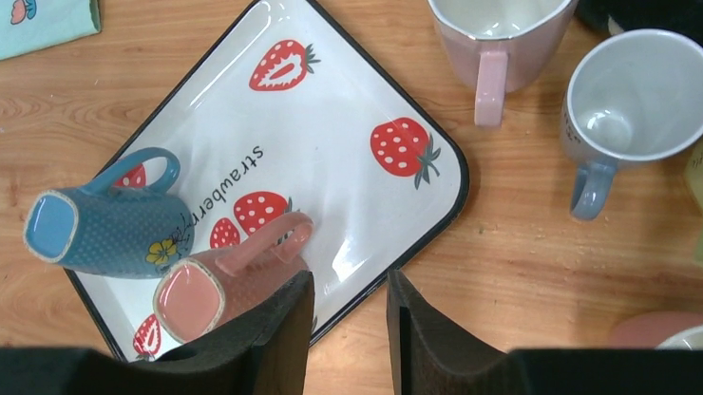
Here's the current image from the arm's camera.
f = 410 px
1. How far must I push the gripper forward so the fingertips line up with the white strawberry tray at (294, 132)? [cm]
21.2 centimetres
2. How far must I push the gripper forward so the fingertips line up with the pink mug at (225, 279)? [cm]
5.7 centimetres
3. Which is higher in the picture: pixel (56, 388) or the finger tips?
the finger tips
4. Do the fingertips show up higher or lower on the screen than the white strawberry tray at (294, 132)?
lower
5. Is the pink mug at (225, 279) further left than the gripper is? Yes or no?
yes
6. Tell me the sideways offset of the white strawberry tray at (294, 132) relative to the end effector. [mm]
left by 57 millimetres
